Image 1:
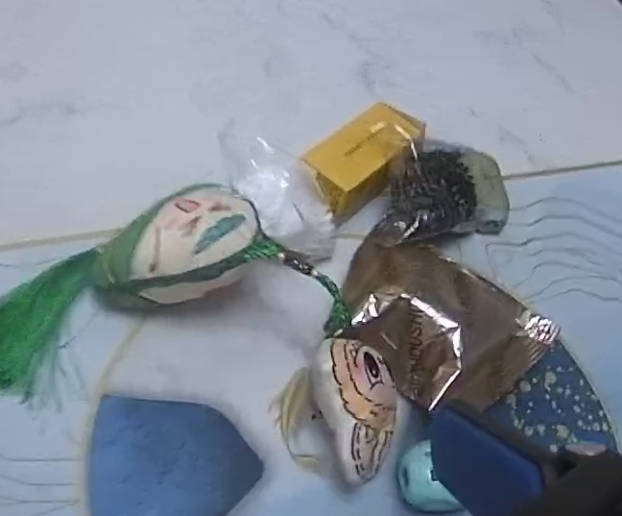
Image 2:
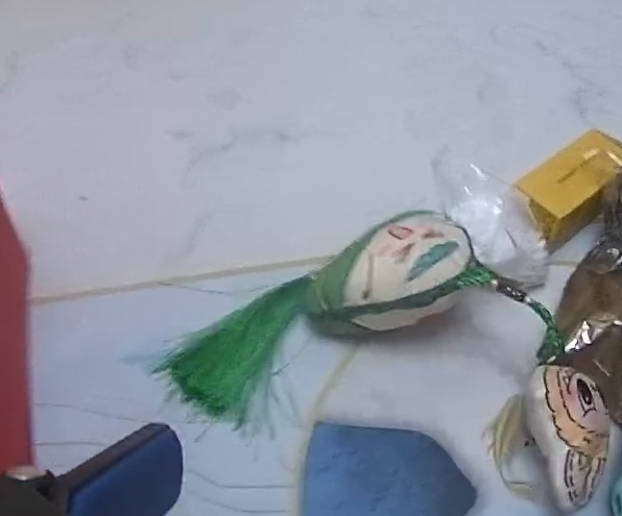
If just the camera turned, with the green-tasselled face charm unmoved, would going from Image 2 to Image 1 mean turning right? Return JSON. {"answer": "yes"}
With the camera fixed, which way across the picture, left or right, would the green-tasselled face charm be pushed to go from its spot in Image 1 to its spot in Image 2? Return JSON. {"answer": "right"}
